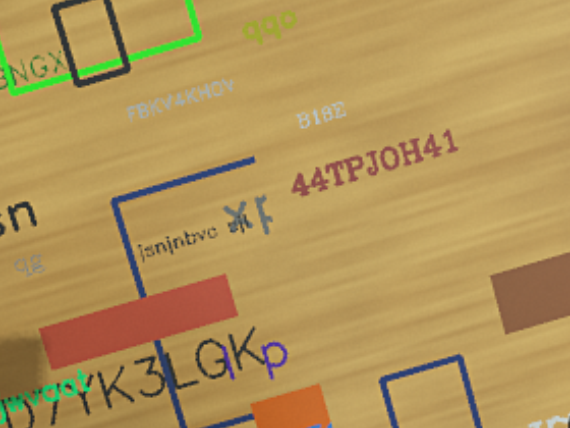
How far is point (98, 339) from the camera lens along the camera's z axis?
0.768 ft

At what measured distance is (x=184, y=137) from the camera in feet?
0.748

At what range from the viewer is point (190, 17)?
0.733ft

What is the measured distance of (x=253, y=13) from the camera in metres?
0.225

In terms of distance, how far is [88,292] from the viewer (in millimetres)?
232

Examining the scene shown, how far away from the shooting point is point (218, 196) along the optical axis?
23.2 cm
